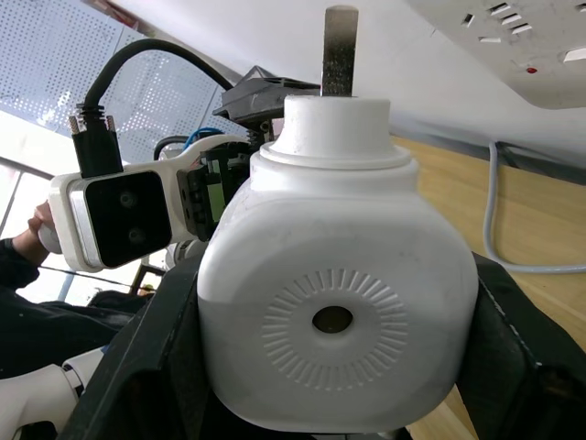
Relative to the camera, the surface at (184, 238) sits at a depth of 0.18 m.
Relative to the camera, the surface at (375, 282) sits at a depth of 0.07 m.
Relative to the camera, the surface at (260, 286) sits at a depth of 0.07 m.
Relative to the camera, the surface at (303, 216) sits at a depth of 0.06 m.
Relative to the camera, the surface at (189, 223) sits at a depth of 0.18 m.
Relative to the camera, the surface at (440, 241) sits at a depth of 0.07 m.
